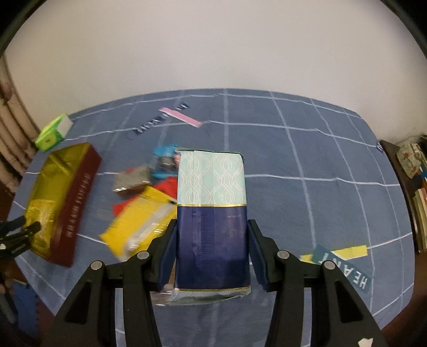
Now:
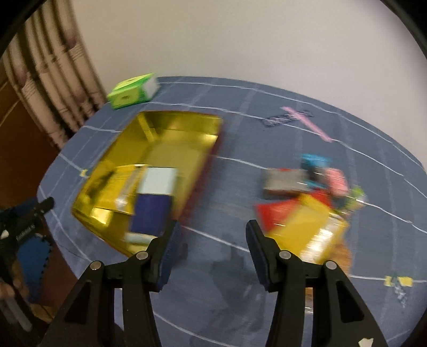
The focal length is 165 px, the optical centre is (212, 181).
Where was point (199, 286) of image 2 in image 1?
hidden
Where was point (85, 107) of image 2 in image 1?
[29, 153]
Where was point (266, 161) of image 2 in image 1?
[128, 166]
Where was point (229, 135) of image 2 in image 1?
[106, 152]
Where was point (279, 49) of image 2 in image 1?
[153, 57]
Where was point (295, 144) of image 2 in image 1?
[158, 142]
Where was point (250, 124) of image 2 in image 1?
[124, 137]
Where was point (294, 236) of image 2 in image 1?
[123, 226]
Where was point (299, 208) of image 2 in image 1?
[135, 201]
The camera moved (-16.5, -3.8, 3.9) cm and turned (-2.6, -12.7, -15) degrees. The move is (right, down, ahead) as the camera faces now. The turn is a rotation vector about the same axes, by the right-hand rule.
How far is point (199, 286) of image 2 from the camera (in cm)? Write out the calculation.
In image 1: hidden, so can't triangulate
Depth by eye ≈ 16.9 cm
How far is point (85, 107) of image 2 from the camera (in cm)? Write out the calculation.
In image 1: (29, 153)
Lens distortion: too large to triangulate
Depth by eye ≈ 65.5 cm
